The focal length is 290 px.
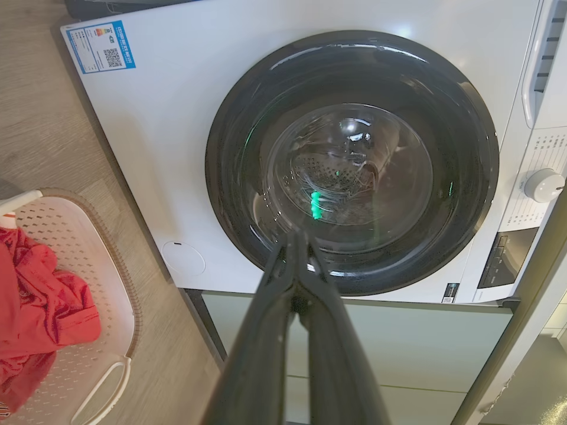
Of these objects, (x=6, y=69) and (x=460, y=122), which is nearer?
(x=460, y=122)

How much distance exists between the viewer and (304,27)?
37.9cm

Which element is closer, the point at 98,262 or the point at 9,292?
the point at 9,292

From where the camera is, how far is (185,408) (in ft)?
2.97

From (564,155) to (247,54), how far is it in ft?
1.63

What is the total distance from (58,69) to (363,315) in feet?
2.64

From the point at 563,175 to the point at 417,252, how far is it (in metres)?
0.26

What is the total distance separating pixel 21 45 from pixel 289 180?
0.47 meters

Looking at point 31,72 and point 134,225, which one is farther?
point 134,225

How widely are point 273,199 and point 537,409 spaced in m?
1.42

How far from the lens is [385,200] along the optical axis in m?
0.52

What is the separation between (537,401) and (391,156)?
1.37 meters

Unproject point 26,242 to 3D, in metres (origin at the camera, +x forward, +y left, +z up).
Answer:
(0.414, 0.355, -0.041)

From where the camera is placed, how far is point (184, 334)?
0.90 m

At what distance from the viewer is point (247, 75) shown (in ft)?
1.35

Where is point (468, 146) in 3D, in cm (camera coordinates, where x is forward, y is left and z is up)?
(39.2, -26.4, 9.5)

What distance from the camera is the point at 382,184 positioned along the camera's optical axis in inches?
19.78

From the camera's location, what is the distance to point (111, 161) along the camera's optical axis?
0.61 metres

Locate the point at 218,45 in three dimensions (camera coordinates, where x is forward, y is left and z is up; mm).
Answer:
(421, 94, 244)

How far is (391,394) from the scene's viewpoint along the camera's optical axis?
923 mm

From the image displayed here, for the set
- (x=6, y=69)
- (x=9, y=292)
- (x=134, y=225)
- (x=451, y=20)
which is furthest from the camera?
(x=134, y=225)

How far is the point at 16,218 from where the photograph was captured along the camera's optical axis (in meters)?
0.39

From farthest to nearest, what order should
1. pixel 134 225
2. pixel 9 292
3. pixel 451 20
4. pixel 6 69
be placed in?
pixel 134 225 → pixel 6 69 → pixel 9 292 → pixel 451 20
